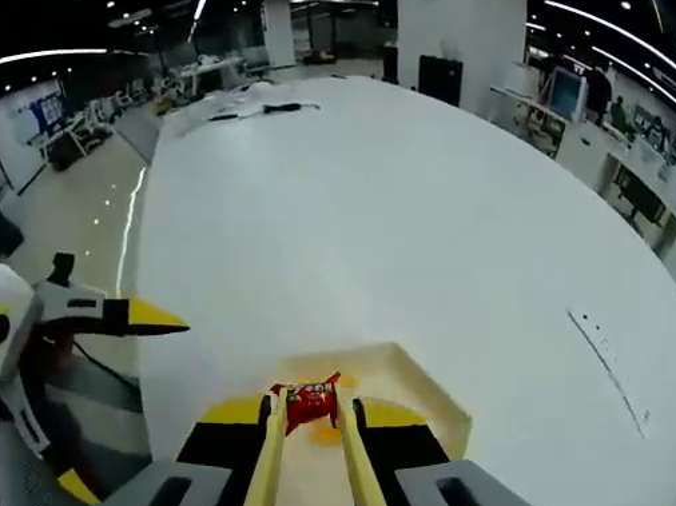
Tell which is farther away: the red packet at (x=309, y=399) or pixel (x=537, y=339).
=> pixel (x=537, y=339)
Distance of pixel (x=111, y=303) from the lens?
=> 15.6 cm
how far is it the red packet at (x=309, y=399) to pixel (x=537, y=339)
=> 33.3 cm
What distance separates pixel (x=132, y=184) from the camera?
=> 265.0 cm
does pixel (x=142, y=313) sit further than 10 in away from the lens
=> no
